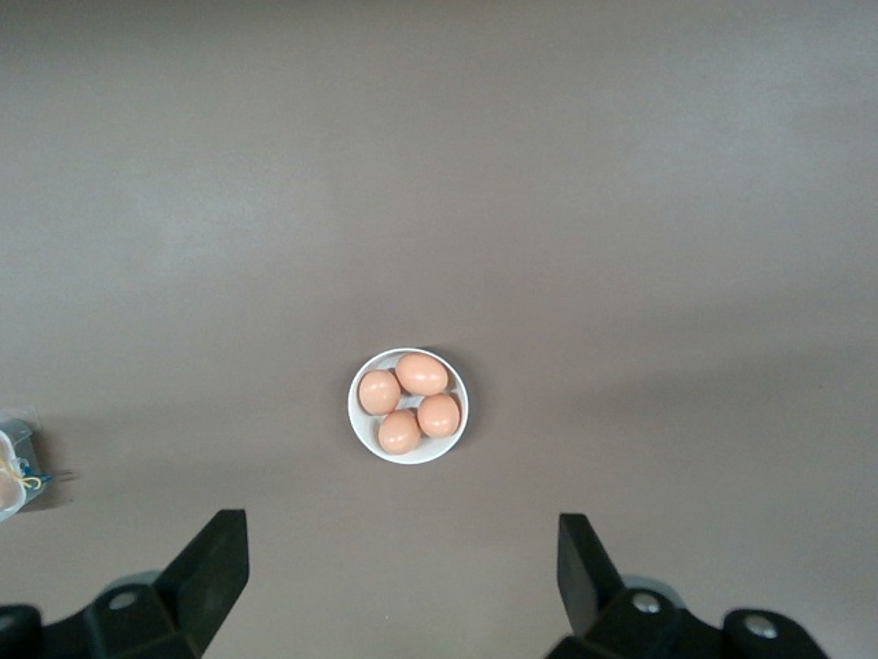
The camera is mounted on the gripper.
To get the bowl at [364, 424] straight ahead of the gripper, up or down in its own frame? down
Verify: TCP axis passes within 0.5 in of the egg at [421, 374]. no
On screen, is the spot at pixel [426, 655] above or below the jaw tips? below
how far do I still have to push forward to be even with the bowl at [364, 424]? approx. 14.8 in
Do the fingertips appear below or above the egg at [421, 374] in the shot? below
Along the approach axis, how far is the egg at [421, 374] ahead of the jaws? approx. 14.1 in
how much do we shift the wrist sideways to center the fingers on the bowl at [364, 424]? left by 2.6 in
